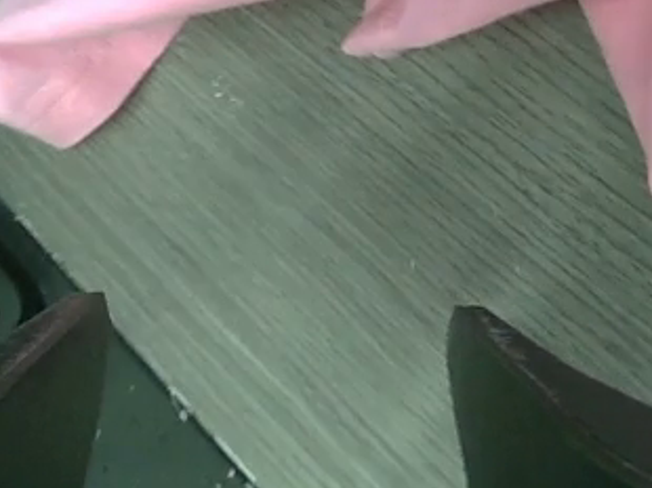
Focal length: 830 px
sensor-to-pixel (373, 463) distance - 21.9 centimetres.
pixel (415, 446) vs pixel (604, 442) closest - Pixel (604, 442).
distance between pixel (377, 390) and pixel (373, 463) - 2.0 centimetres.
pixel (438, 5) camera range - 16.8 centimetres.
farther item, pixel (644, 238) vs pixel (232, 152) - Pixel (232, 152).
